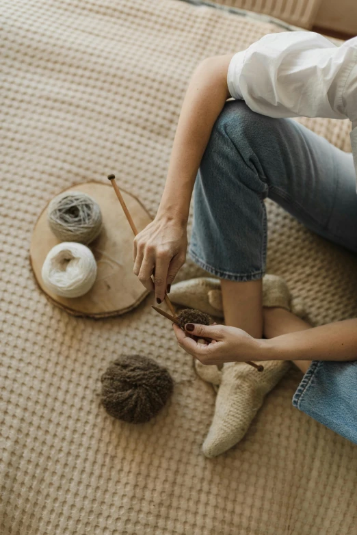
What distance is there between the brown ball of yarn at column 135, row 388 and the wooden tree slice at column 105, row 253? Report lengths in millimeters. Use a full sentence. Measured point to point, the brown ball of yarn at column 135, row 388 and the wooden tree slice at column 105, row 253 are 226 millimeters apart.
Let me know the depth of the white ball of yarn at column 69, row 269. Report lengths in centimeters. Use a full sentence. The range from the camera to the white ball of yarn at column 69, row 269 is 109.2 centimeters.
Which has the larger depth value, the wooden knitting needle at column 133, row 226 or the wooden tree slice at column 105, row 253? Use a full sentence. For the wooden knitting needle at column 133, row 226 versus the wooden tree slice at column 105, row 253, the deeper object is the wooden tree slice.
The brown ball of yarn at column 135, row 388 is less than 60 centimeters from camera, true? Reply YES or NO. NO
